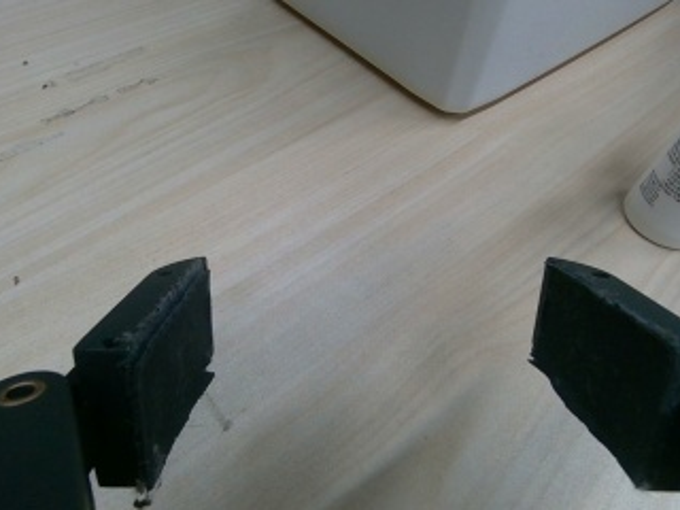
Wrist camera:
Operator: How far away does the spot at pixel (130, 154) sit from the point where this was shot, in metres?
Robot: Roughly 0.186 m from the viewpoint.
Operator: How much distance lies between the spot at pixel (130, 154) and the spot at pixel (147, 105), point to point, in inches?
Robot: Best guess: 1.2 in.
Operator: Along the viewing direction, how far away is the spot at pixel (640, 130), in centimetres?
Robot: Somewhere near 20.7 cm.
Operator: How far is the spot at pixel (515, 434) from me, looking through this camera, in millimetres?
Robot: Looks like 131 mm.
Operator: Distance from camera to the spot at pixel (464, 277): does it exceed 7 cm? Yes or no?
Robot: Yes.
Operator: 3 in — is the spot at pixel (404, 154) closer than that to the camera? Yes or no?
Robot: No.
